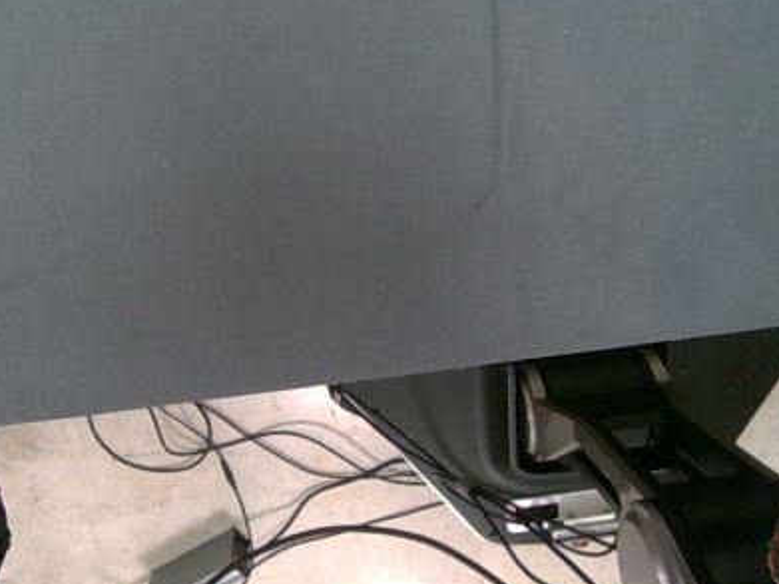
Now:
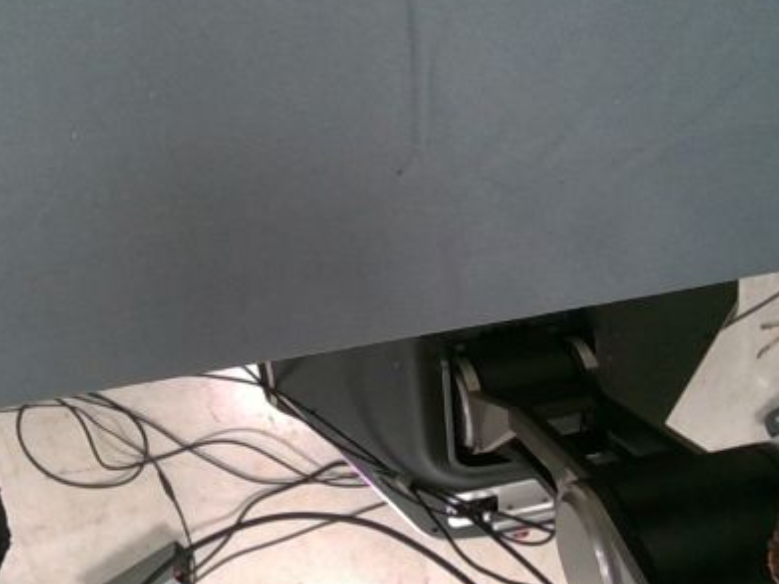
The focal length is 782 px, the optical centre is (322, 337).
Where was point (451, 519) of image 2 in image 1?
[509, 524]
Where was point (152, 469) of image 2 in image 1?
[215, 456]
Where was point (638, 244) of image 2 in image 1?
[718, 282]
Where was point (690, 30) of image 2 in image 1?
out of view
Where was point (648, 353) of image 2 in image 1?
[723, 368]
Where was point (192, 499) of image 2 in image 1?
[252, 487]
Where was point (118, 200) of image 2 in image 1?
[204, 226]
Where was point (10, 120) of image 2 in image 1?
[106, 149]
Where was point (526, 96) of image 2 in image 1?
[610, 135]
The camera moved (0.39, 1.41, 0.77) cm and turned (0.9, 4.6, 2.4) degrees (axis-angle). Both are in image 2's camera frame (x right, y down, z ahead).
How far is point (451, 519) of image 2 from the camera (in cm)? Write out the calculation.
Same point in image 1: (509, 524)
Lens distortion: small
With the camera's turn undone = (509, 524) rotated by (-0.9, -4.6, -2.4) degrees = (452, 527)
Parallax in y = 527 - 519 = 8 px, too small to triangulate
Estimated depth ≈ 118.1 cm
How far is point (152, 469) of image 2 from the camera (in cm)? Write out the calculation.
Same point in image 1: (215, 456)
Lens distortion: small
With the camera's turn undone = (215, 456) rotated by (-0.9, -4.6, -2.4) degrees = (155, 476)
Parallax in y = 476 - 469 = 7 px, too small to triangulate
Estimated depth ≈ 153.1 cm
